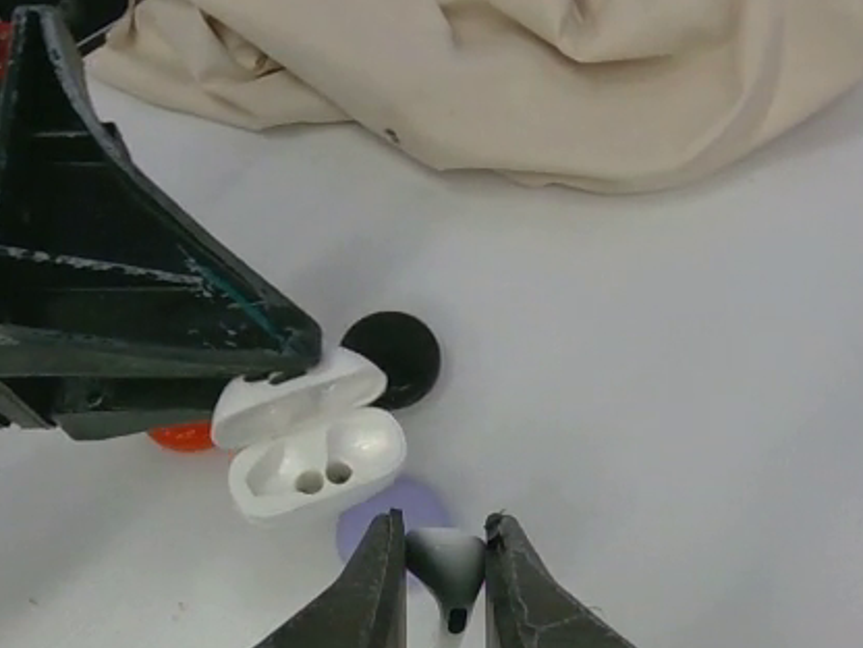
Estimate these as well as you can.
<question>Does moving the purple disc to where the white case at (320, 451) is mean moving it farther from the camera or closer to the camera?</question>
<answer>closer</answer>
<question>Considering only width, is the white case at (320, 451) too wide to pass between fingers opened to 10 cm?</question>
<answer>nope</answer>
